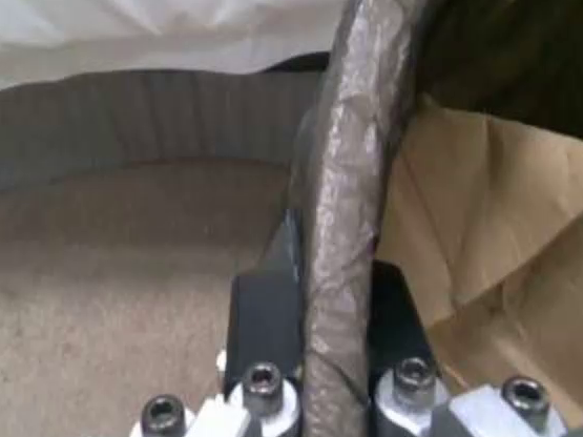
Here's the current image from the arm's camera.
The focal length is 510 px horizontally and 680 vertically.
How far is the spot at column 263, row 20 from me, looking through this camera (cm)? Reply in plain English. From the look of it, the spot at column 263, row 20 is 46.2 centimeters from the camera.
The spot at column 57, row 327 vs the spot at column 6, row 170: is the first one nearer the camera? Yes
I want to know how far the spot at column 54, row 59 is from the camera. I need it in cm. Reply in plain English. Seen from the camera, the spot at column 54, row 59 lies at a depth of 51.8 centimeters.
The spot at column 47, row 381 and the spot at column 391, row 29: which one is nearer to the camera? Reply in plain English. In this photo, of the spot at column 47, row 381 and the spot at column 391, row 29, the one closer to the camera is the spot at column 391, row 29.
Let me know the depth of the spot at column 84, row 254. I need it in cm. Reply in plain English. The distance from the camera to the spot at column 84, row 254 is 69.3 centimeters.
